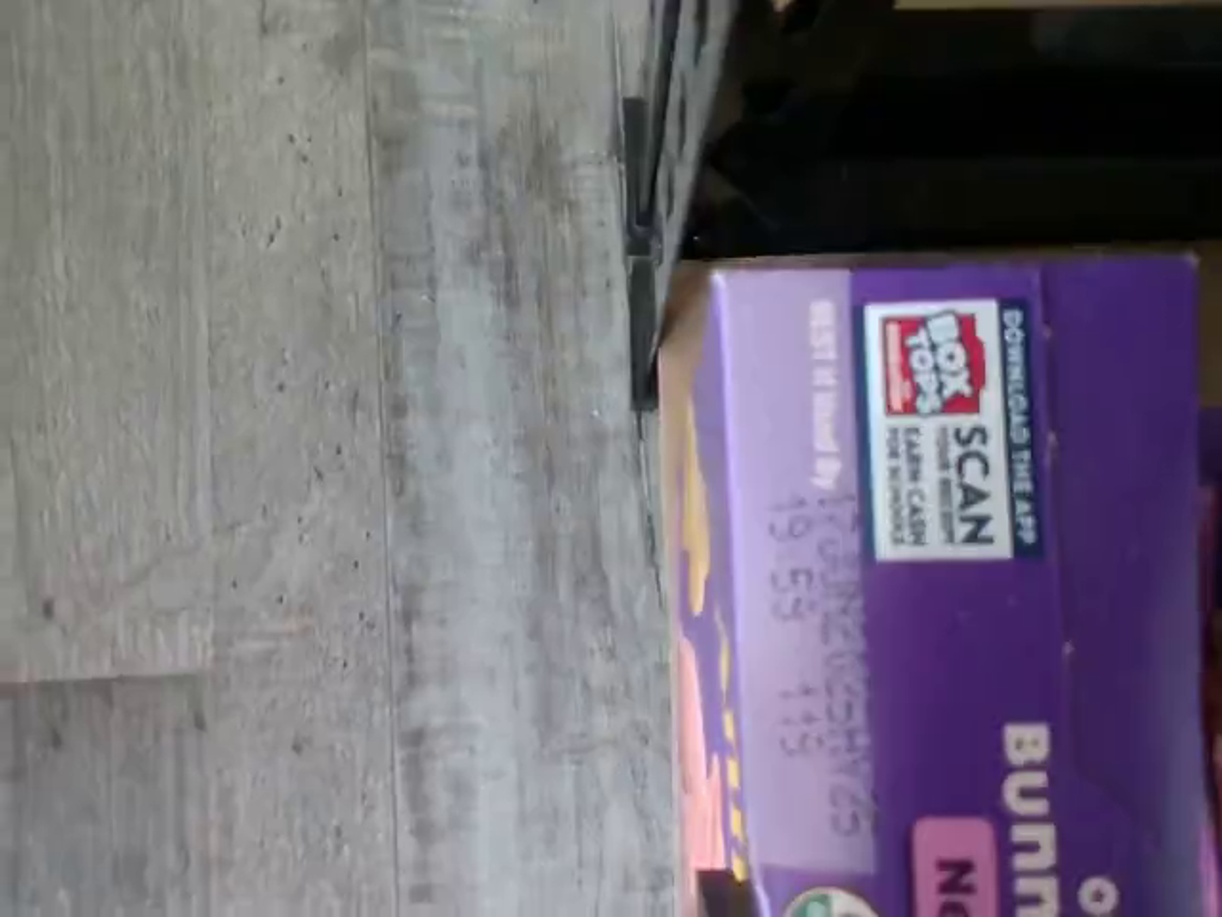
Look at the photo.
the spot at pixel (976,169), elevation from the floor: 0.130 m.
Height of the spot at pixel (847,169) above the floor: 0.130 m.
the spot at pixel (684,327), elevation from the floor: 0.075 m.
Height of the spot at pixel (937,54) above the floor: 0.142 m.
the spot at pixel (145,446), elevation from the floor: 0.000 m.
